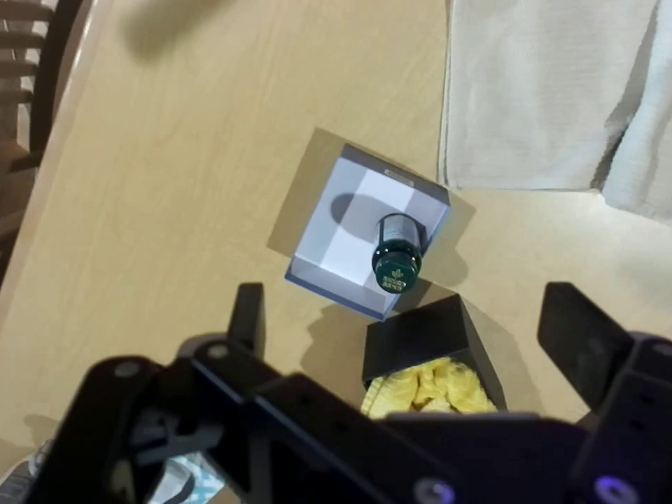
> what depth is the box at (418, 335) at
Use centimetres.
about 58.3cm
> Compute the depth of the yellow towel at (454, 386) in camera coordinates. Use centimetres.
about 54.7cm
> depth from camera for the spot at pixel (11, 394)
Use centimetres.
about 79.8cm
